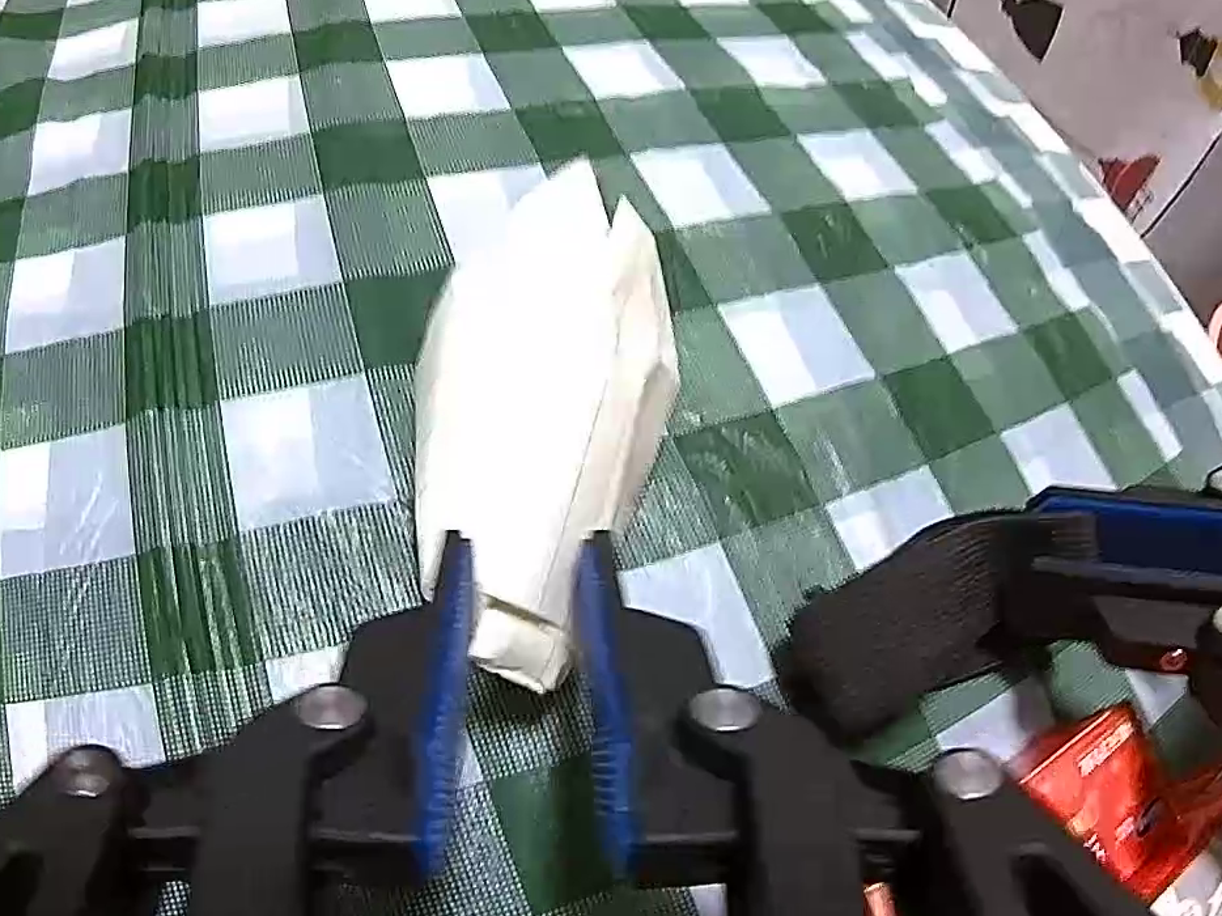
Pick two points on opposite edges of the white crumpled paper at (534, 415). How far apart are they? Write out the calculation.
Actual size ≈ 4.6 cm
Edges: (418, 368), (650, 463)
Apparent size = √((650 − 418)² + (463 − 368)²) = 251 px
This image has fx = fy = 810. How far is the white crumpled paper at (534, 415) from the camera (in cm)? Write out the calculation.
Distance = focal length × actual size ÷ apparent size = 810 × 4.6 ÷ 251 = 14.8 cm
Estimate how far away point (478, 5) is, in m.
0.274
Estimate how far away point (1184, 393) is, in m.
0.203
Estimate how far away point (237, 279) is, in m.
0.187
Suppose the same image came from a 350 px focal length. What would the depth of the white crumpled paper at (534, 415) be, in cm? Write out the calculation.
Distance = focal length × actual size ÷ apparent size = 350 × 4.6 ÷ 251 = 6.4 cm
